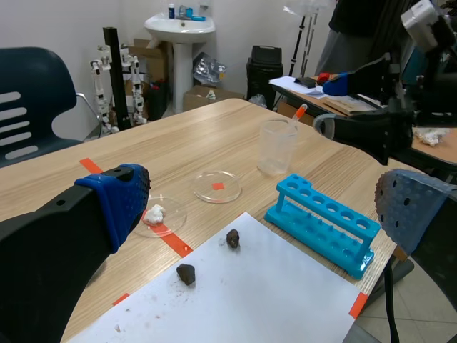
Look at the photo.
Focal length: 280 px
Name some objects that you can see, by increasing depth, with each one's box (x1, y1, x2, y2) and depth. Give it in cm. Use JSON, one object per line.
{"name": "dark brown rock", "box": [176, 264, 196, 286], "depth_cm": 35.0}
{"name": "white paper sheet", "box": [71, 213, 359, 343], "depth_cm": 36.2}
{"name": "blue test tube rack", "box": [265, 174, 381, 279], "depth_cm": 39.5}
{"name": "dark brown rock", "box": [226, 229, 239, 249], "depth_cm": 40.4}
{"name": "white cotton ball", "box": [144, 204, 166, 224], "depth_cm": 43.3}
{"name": "clear petri dish", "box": [133, 194, 187, 238], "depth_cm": 45.6}
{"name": "clear plastic beaker", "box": [257, 119, 298, 175], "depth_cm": 51.5}
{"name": "clear petri dish", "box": [193, 171, 242, 204], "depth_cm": 52.5}
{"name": "dark blue chair", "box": [0, 47, 99, 167], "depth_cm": 96.9}
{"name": "white paper sheet", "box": [269, 76, 327, 99], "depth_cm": 115.5}
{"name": "white pedestal sink", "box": [144, 14, 216, 114], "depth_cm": 206.1}
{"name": "black trash can", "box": [246, 46, 283, 109], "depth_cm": 230.4}
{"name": "cardboard box", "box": [129, 39, 169, 81], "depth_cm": 231.9}
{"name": "cardboard box", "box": [183, 86, 244, 111], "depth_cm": 244.7}
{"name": "silver plastic bag", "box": [194, 54, 226, 85], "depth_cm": 247.2}

